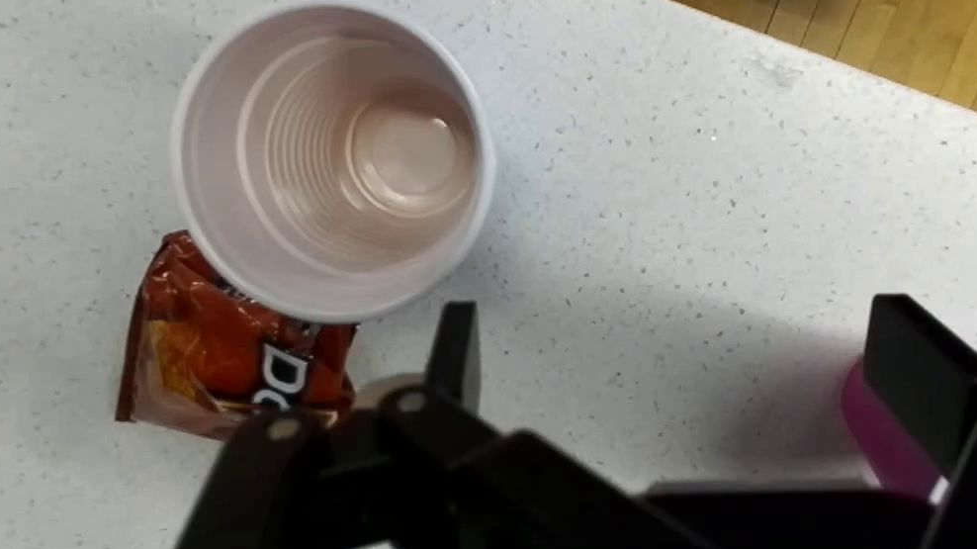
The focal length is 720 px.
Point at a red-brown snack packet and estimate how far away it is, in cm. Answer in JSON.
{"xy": [225, 360], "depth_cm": 27.8}
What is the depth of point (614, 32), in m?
0.328
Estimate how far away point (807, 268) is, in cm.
34.3
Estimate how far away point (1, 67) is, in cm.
33.7
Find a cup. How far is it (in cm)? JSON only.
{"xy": [335, 155], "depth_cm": 30.9}
